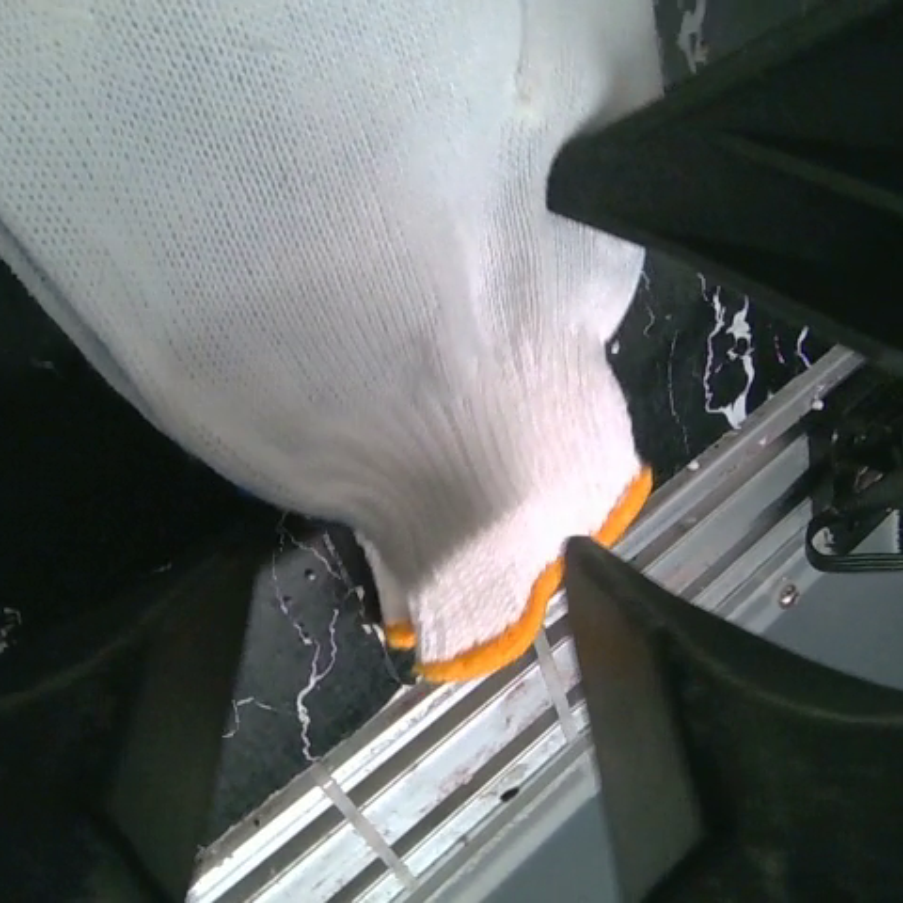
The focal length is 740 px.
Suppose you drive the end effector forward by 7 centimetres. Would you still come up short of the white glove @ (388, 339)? No.
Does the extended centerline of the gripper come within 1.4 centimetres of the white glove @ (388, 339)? No.
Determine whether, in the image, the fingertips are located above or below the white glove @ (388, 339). Below.
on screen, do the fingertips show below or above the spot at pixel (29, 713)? Above.
